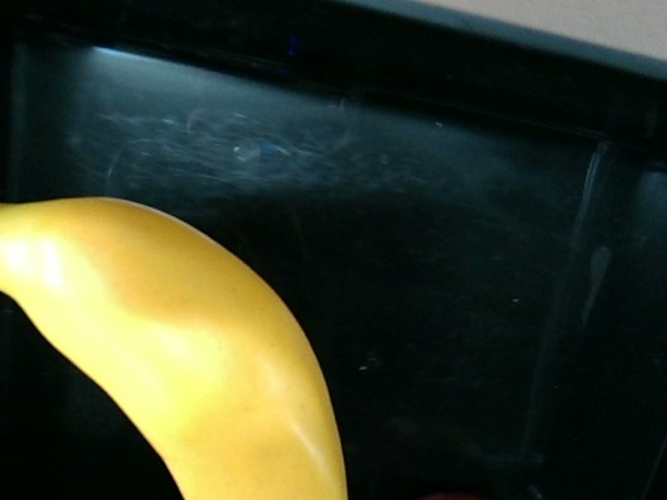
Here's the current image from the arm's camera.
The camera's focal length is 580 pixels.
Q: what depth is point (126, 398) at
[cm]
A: 11.1 centimetres
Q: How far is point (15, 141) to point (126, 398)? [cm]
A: 14.8 centimetres
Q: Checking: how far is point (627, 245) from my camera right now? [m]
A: 0.245 metres
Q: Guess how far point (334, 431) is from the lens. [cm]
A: 12.0 centimetres
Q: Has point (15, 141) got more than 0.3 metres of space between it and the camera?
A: no
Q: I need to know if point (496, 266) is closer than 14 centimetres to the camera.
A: no
